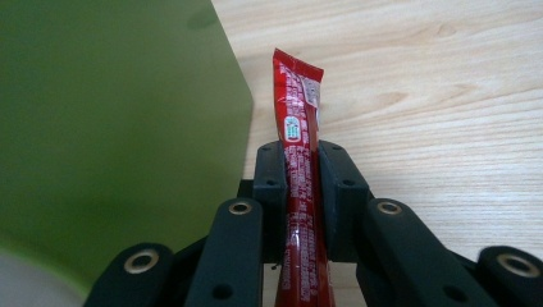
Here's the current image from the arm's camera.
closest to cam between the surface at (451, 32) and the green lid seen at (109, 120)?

The green lid seen at (109, 120) is in front.

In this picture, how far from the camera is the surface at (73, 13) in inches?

Close to 2.7 in.

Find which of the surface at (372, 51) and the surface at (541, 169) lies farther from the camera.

The surface at (372, 51) is farther.

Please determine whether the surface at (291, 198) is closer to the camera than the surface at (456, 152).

Yes.

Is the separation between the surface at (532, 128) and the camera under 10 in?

Yes.

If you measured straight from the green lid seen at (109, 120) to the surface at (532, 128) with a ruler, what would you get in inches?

Close to 7.3 in.

